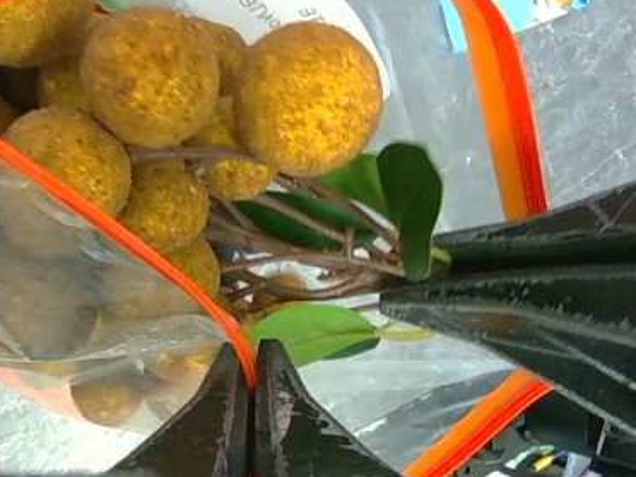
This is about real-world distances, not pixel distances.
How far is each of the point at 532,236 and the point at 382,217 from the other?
3.4 cm

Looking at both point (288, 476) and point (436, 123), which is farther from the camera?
point (436, 123)

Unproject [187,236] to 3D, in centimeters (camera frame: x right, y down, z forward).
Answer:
(-2.8, 0.0, 14.1)

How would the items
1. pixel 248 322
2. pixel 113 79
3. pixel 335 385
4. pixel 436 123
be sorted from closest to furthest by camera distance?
1. pixel 113 79
2. pixel 248 322
3. pixel 335 385
4. pixel 436 123

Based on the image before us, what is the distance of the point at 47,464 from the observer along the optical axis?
1.012 ft

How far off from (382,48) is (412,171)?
0.296 metres

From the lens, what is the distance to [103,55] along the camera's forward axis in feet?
0.383

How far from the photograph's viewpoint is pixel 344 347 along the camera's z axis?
0.178m

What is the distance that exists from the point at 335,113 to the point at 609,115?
53.8cm

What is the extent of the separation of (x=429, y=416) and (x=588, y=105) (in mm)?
291

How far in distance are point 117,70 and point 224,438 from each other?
0.067 meters

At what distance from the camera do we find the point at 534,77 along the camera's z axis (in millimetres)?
523

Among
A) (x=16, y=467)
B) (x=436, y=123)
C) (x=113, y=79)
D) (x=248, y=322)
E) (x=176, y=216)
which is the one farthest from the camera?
(x=436, y=123)

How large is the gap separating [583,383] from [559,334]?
2.3cm

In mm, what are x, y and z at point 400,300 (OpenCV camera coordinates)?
(21, 16, 170)

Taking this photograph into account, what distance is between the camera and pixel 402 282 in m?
0.171

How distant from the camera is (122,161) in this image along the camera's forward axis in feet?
0.417

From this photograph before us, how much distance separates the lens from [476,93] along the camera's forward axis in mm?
482

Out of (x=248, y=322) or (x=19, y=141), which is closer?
(x=19, y=141)

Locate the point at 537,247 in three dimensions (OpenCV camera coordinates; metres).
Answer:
(0.048, 0.002, 0.150)

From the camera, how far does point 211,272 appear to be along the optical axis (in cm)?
15.1

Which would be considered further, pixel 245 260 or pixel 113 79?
pixel 245 260

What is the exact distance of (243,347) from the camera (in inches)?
5.05
